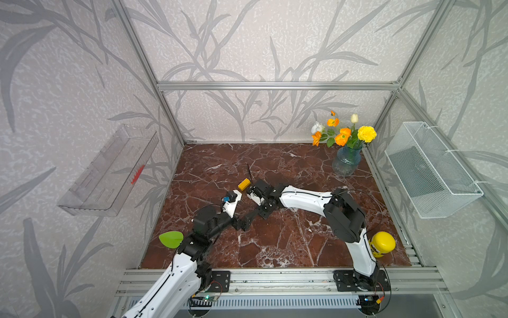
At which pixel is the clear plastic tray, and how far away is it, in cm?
(100, 187), 65.4 cm
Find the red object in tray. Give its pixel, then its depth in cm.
(135, 178), 67.5 cm
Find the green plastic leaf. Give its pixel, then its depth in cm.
(171, 239), 84.7 cm
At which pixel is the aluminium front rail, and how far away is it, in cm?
(407, 282), 76.6 cm
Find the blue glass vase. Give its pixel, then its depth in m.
(347, 160), 0.993 m
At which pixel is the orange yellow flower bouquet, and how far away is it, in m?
(353, 137), 0.882 m
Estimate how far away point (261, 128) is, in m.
1.190
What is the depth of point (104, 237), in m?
0.689
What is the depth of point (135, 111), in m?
0.842
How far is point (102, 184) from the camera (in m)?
0.678
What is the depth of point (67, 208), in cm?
53.6
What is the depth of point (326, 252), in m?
0.825
